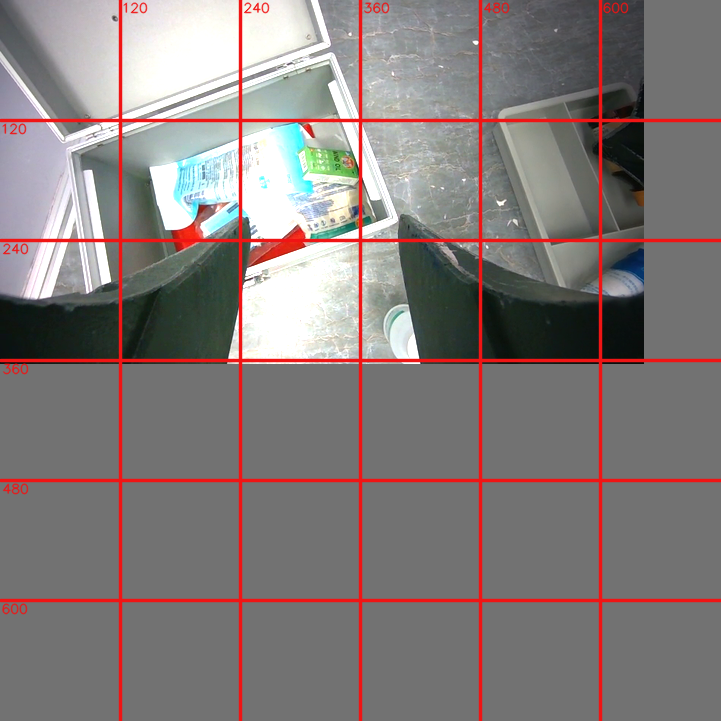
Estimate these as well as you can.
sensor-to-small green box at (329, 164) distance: 336 mm
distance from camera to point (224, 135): 353 mm
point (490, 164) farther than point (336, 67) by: 89 mm
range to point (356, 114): 274 mm
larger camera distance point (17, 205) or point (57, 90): point (17, 205)
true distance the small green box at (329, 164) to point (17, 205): 399 mm
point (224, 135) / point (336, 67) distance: 146 mm
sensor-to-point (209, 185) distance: 336 mm
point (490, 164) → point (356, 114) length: 192 mm
